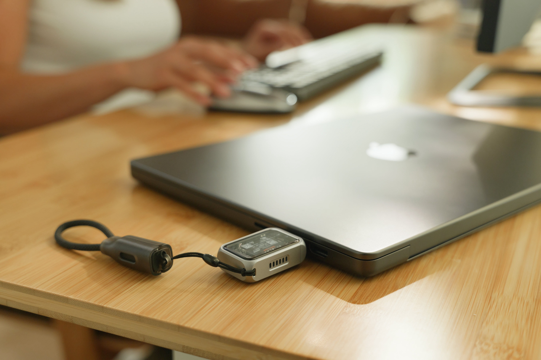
**does the surface at (250, 93) sit closer to the lens than the apple logo seen at (388, 151) does
Yes or no?**
no

**what is distance of the surface at (397, 197) to the camera
(in mm)**
623mm

**What's the as-the-crow-flies distance from the apple logo seen at (388, 151) to the surface at (250, 93) (mm)?**
280mm

**How far does the camera sit from the surface at (190, 222) (mm)?**
644mm

**Distance from camera to the surface at (523, 253): does it exceed 900mm? Yes or no?**
no

